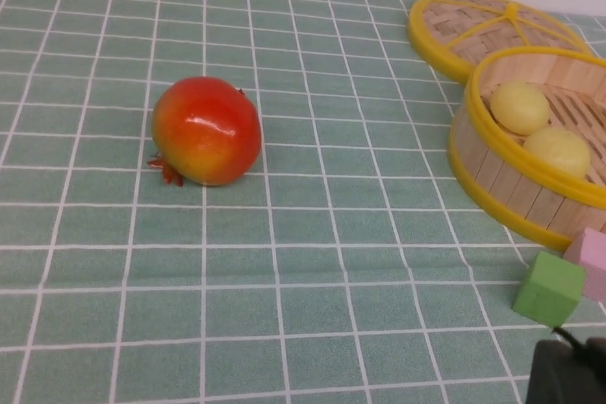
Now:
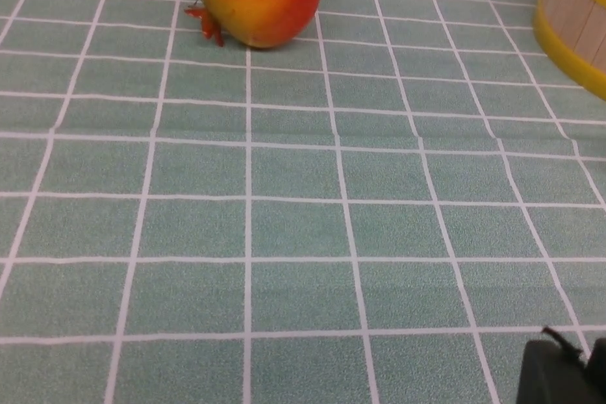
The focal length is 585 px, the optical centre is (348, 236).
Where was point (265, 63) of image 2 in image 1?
[218, 201]
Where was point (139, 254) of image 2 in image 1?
[116, 400]
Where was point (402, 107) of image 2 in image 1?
[332, 239]
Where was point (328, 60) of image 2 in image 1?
[272, 194]
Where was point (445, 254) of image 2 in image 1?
[360, 382]
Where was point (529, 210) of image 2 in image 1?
[430, 335]
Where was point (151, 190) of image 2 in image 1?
[123, 338]
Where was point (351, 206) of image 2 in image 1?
[287, 341]
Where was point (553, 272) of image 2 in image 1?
[444, 394]
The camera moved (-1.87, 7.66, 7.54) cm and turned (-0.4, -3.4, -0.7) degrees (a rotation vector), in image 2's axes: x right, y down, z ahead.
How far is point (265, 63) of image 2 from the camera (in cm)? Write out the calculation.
In image 1: (218, 201)
Lens distortion: small
With the camera's turn undone = (218, 201) rotated by (0.4, 3.4, 0.7) degrees = (254, 196)
Shift in y = 196 - 63 = 133 px
Pixels from centre = 196 - 236 = -40 px
Depth = (focal length · move down - pixels from centre · move ahead) / shift = (585 · 7.66 - (-40) · 7.54) / 133 = (4481.1 - (-301.6)) / 133 = 4782.7 / 133 = 36.0 cm
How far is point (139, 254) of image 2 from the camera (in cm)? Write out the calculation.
In image 1: (116, 400)
Lens distortion: small
With the camera's turn undone = (116, 400) rotated by (0.4, 3.4, 0.7) degrees = (154, 390)
Shift in y = 390 - 254 = 136 px
Pixels from centre = 390 - 236 = 154 px
Depth = (focal length · move down - pixels from centre · move ahead) / shift = (585 · 7.66 - 154 · 7.54) / 136 = (4481.1 - 1161.16) / 136 = 3319.94 / 136 = 24.4 cm
